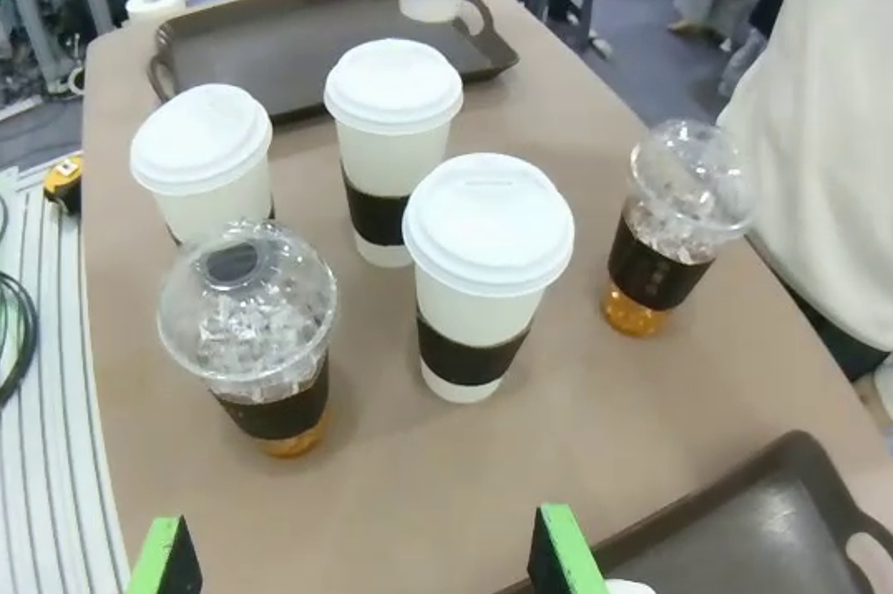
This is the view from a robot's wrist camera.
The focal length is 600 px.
Can I get the width of the white cup at (488, 229)? In centimeters, please. Return JSON.
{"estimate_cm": 8.1}
Of the paper cup at (394, 92) and the iced cup at (249, 292), which one is farther from the camera? Return JSON.
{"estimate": "paper cup"}
Tell me how far it is between the iced cup at (249, 292) and the paper cup at (394, 92). In centimeters, please. Return JSON.
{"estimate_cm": 17.0}
How far into the scene is the white cup at (488, 229), counting from the camera? In centimeters, please. Return JSON.
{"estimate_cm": 29.2}
